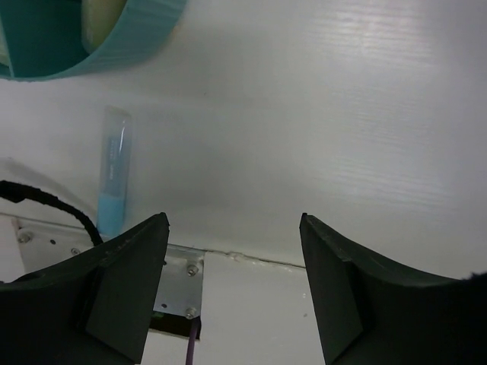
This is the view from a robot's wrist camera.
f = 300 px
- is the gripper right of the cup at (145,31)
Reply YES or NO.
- YES
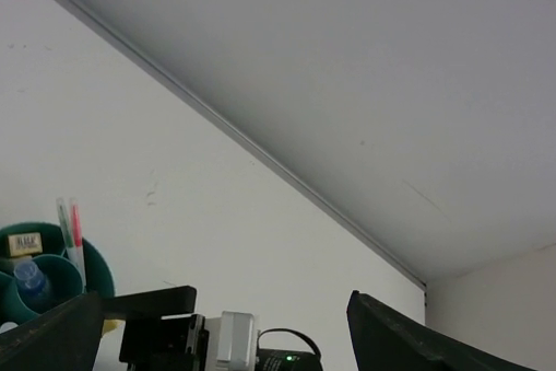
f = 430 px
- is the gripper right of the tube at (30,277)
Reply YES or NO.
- YES
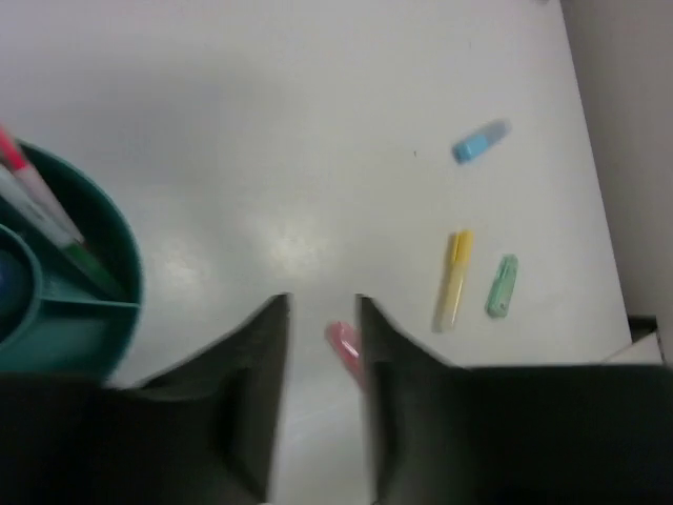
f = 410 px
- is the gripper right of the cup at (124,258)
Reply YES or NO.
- YES
